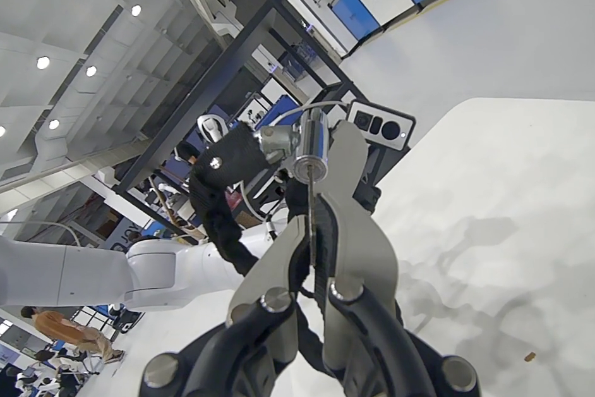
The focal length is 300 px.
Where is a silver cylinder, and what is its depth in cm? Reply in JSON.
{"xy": [313, 143], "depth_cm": 15.4}
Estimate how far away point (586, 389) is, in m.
0.221
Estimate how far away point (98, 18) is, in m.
4.423
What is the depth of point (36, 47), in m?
3.793
